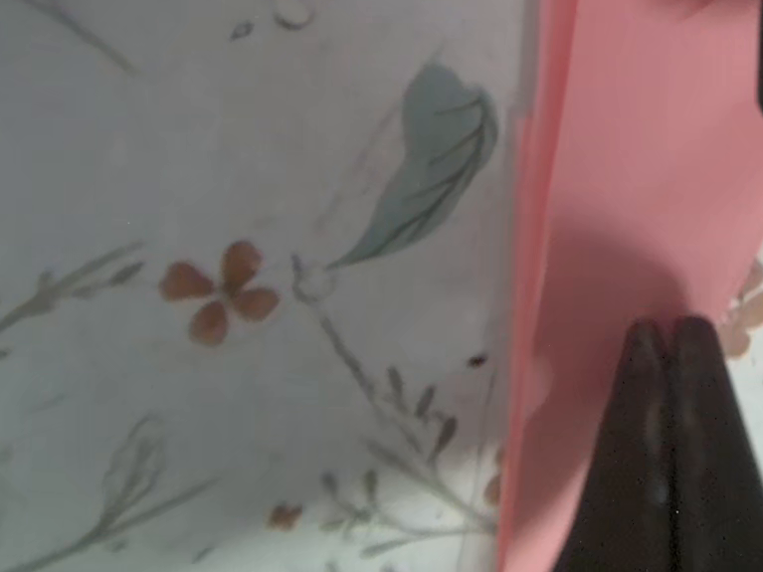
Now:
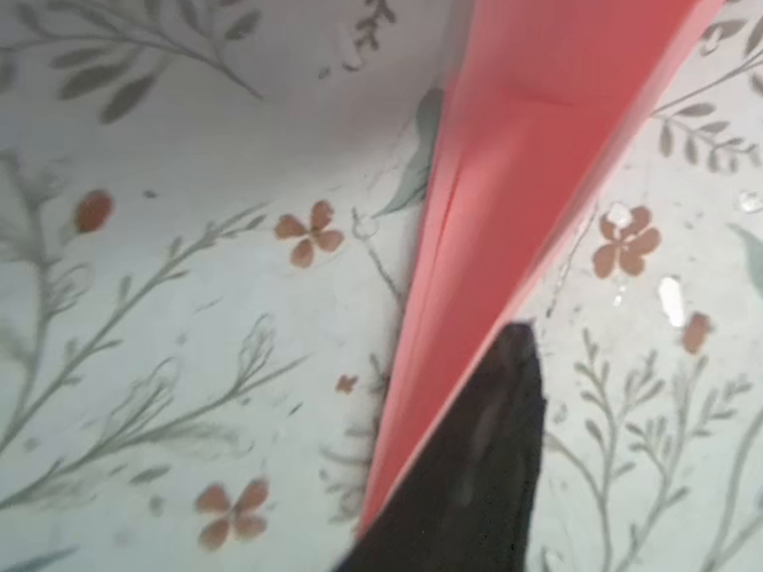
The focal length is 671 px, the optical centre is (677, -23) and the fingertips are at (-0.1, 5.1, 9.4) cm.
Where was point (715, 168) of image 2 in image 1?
out of view
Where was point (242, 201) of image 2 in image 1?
[101, 239]
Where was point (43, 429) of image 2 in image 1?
out of view
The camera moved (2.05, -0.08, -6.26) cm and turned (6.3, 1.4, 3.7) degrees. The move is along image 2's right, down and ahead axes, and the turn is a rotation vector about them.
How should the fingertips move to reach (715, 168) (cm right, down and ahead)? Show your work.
Same point in image 1: out of view, so can't triangulate
Depth ≈ 16.6 cm
Right of the camera ≈ 1.0 cm
Down from the camera ≈ 4.5 cm
From the fingertips = (right, down, depth) - fingertips = (1.0, 4.5, 16.6) - (-0.1, 5.1, 9.4) = (1.1, -0.6, 7.2) cm
Would closing now pinch that exact spot? no
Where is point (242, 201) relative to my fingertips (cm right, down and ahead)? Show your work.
Same point in image 1: (101, 239)
Lens distortion: small
Without the rotation = (101, 239) rotated by (-6.3, -1.4, -3.7) degrees = (61, 376)
Shift in x = 61 - 242 = -181 px
Pixels from centre = 61 - 677 = -616 px
Depth = (focal length × move right - pixels from centre × move ahead) / shift = (671 × 2.05 - (-616) × (-6.26)) / (-181) = (1375.55 - 3856.16) / (-181) = -2480.61 / (-181) = 13.7 cm
Right of the camera ≈ -8.9 cm
Down from the camera ≈ 4.3 cm
From the fingertips = (right, down, depth) - fingertips = (-8.9, 4.3, 13.7) - (-0.1, 5.1, 9.4) = (-8.8, -0.8, 4.3) cm
Would closing now pinch that exact spot? no
